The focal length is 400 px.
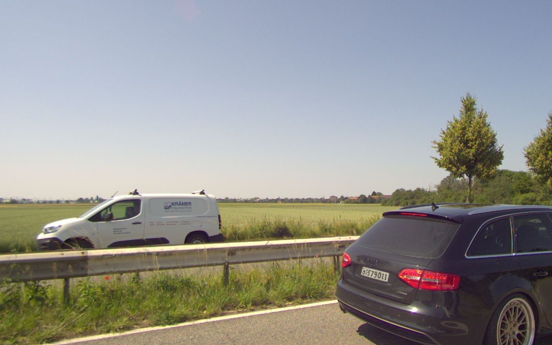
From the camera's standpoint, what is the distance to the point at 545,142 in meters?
34.8

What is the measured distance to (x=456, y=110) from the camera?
98.8 ft

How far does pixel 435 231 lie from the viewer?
3.65 meters

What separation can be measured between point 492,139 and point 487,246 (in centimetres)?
2767

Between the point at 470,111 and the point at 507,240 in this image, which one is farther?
the point at 470,111

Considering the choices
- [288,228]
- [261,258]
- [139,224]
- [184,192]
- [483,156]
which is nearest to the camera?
[261,258]

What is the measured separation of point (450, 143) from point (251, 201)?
68.1 feet

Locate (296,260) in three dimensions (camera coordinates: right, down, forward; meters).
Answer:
(0.33, 1.40, 6.59)

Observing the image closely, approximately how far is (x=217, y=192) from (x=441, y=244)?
970cm

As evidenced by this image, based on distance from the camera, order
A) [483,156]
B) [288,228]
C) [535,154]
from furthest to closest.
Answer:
[535,154] > [483,156] > [288,228]

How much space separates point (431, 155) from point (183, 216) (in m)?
24.8

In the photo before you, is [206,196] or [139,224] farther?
[206,196]

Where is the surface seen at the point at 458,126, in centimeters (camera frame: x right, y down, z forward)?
(1362, -328, 2883)

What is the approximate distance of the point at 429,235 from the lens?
3.52m

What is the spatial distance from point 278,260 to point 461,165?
2537cm

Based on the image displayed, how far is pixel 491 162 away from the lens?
2827 centimetres

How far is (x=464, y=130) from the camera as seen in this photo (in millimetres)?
28234

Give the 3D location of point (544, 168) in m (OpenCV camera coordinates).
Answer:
(24.05, -0.33, 33.84)

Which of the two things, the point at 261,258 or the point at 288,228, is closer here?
the point at 261,258

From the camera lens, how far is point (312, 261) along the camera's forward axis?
698 centimetres

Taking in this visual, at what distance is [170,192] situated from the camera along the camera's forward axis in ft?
39.0

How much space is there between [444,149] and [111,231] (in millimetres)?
24363

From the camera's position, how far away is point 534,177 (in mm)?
34983
